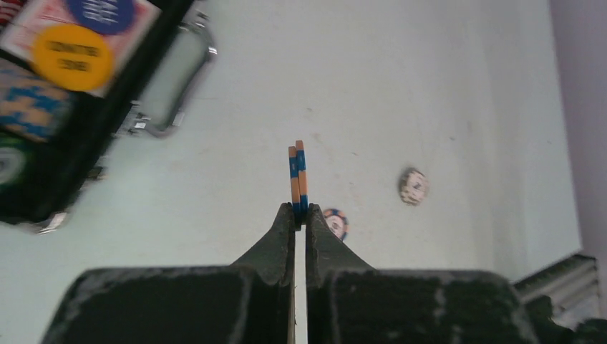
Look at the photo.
Pixel (252, 102) and pixel (348, 69): which one is nearer to the camera?
Answer: pixel (252, 102)
Please report the distance between the lens and pixel (39, 66). [mm] Leave out the unit.
Answer: 211
What depth does the camera see pixel (81, 185) at (mm)? Leave out the unit.
Answer: 214
What's the range from the camera to pixel (426, 58) (mm)? Leave out the unit.
Answer: 446
is pixel (248, 244) further away than 160 millimeters from cam
Write 1 for yes and 0 for no.
Answer: 1
